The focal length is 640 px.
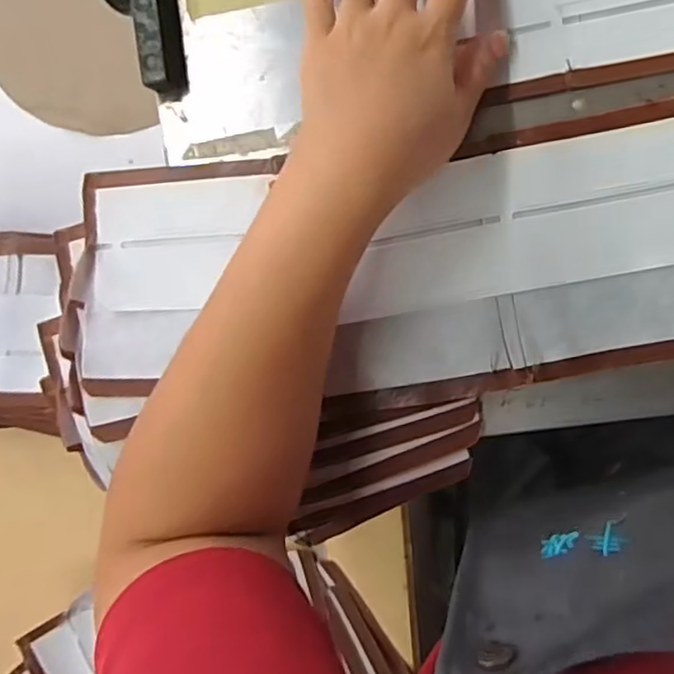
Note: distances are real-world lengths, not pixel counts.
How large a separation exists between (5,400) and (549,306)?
0.349 metres

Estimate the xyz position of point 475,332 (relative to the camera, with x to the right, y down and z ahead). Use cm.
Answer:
(7.0, -0.3, 31.0)

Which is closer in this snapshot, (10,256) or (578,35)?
(578,35)

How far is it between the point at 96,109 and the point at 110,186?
177mm

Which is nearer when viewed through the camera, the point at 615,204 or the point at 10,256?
the point at 615,204

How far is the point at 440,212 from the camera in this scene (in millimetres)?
316

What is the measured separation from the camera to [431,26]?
0.898 ft

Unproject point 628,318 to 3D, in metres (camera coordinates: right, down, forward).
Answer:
(0.144, -0.010, 0.297)

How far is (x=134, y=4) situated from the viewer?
0.345 m

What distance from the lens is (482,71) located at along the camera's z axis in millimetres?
292

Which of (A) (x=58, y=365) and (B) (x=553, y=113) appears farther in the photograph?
(A) (x=58, y=365)

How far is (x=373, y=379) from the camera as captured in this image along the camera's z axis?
0.331m

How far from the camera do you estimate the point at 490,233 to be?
30.8cm

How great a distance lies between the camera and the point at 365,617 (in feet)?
1.591

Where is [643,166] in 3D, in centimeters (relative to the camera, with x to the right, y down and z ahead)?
(15.1, -8.4, 29.3)

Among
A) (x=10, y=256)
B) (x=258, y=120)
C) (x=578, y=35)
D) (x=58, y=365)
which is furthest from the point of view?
(x=10, y=256)

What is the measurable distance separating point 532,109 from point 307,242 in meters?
0.139

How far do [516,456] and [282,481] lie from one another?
0.245 metres

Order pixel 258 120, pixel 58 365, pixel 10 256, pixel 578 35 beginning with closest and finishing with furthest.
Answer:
pixel 578 35, pixel 258 120, pixel 58 365, pixel 10 256

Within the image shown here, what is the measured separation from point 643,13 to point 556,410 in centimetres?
20.0

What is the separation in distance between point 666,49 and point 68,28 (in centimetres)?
43.9

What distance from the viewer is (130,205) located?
0.378 meters

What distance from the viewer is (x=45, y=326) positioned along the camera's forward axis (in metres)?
0.399
